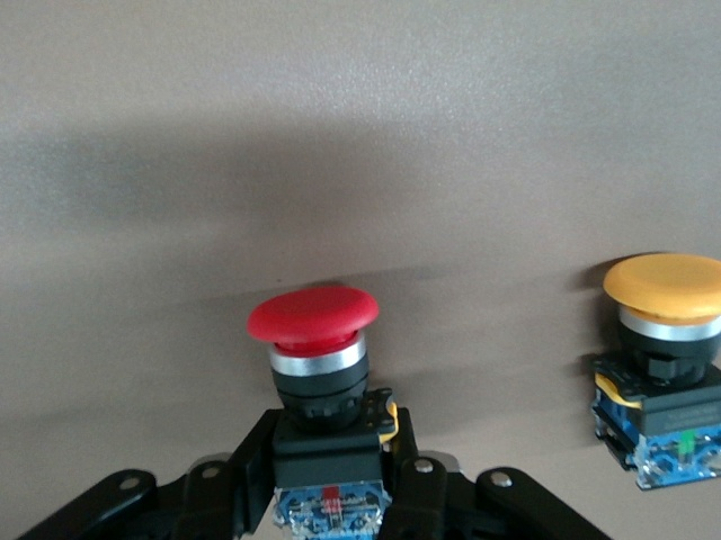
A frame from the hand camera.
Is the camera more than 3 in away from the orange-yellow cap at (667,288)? yes
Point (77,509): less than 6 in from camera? yes
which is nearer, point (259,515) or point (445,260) point (259,515)
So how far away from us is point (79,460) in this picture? 6.3 in
